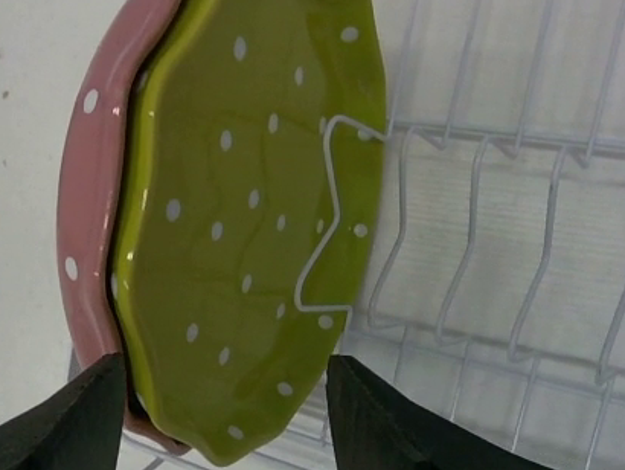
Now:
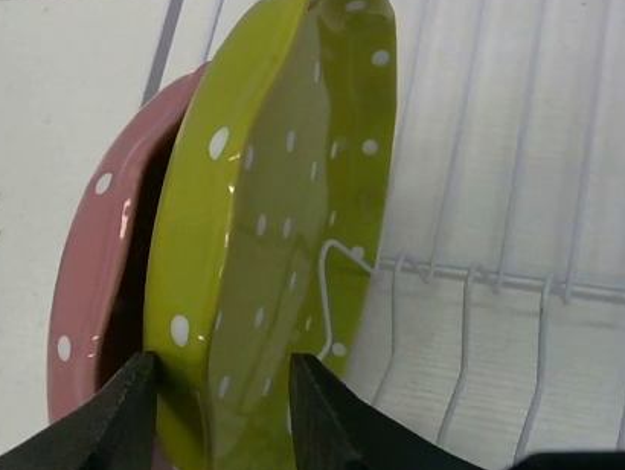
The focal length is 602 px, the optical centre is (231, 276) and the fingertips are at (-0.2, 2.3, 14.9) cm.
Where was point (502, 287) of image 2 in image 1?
[519, 148]
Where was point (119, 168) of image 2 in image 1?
[104, 84]
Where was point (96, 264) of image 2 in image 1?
[92, 192]
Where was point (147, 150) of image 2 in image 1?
[131, 62]
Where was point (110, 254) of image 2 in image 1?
[104, 182]
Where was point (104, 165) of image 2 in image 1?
[90, 78]
